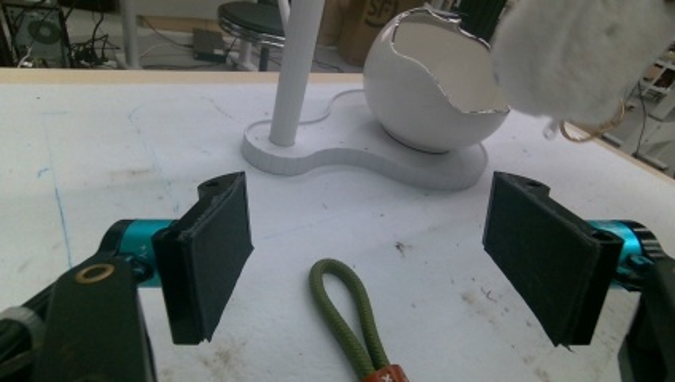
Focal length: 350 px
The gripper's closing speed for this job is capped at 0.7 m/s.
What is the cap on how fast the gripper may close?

The closing speed is capped at 0.7 m/s.

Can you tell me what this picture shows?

Two black gripper jaws reach over a marked white table toward a green cord loop, with a white cracked-egg-shaped bowl on a stand and something white and fluffy behind it.

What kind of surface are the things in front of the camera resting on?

A scuffed white tabletop

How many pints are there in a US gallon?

There are 8 US pints in a US gallon.

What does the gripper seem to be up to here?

Possibly reaching for a cord loop

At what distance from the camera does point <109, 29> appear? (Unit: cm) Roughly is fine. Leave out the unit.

186

